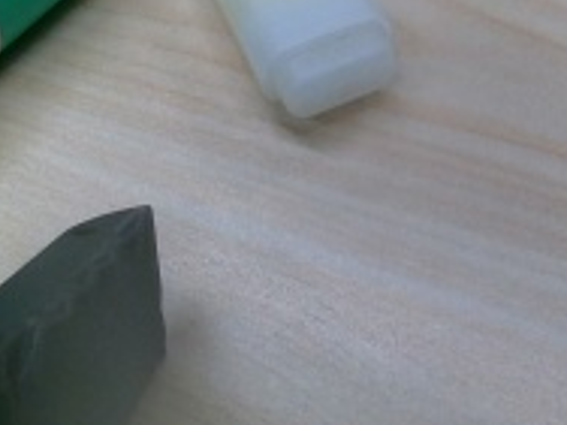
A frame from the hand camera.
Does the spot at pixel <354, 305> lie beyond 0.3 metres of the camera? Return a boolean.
False
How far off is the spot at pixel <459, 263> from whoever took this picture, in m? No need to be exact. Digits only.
0.11
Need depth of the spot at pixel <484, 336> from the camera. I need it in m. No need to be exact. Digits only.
0.10
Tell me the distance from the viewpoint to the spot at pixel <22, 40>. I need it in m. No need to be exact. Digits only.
0.14
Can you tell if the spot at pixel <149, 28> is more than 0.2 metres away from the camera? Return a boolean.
False
